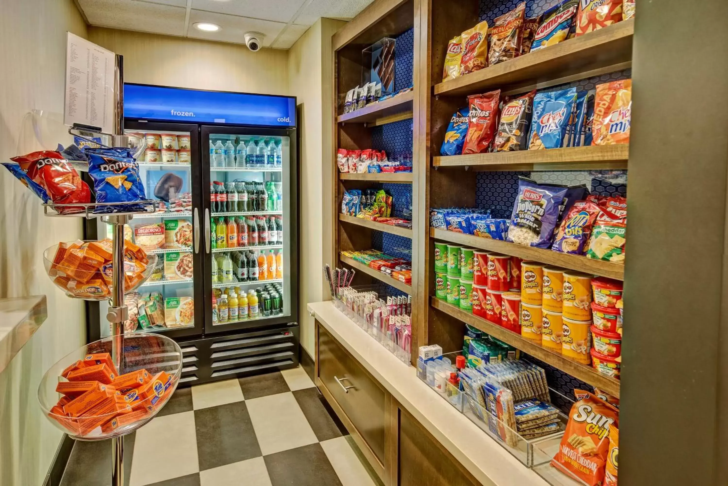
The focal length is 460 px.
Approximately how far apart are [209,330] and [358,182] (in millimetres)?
1718

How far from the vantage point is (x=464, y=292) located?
205 cm

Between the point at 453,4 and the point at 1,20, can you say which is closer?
the point at 1,20

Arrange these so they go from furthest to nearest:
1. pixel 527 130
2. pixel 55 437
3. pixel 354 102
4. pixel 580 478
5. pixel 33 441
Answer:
pixel 354 102 > pixel 55 437 > pixel 33 441 > pixel 527 130 > pixel 580 478

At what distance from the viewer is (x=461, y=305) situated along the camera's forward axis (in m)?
2.07

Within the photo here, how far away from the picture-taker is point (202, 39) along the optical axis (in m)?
3.80

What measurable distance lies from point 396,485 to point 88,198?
5.91 feet

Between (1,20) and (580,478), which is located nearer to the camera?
(580,478)

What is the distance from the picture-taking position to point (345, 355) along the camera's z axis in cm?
283

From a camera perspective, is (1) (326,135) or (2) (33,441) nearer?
(2) (33,441)

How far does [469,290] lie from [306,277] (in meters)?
2.15

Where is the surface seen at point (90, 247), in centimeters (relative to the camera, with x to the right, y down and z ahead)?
(-109, 2, 182)

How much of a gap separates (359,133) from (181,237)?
1.71 metres

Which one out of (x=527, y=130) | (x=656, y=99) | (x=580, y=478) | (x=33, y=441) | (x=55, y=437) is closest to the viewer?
(x=656, y=99)

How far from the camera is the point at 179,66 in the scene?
12.4 ft

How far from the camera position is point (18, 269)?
1894 millimetres

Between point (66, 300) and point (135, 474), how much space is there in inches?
43.9

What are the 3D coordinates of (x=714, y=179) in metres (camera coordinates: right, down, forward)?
(0.43, -0.08, 0.55)

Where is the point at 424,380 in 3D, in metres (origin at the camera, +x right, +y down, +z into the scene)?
(0.28, 0.65, 2.14)

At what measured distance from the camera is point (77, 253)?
1.76m

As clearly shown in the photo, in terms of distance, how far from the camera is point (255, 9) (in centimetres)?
313

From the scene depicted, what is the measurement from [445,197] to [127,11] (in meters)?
2.68

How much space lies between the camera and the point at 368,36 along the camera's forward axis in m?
3.03
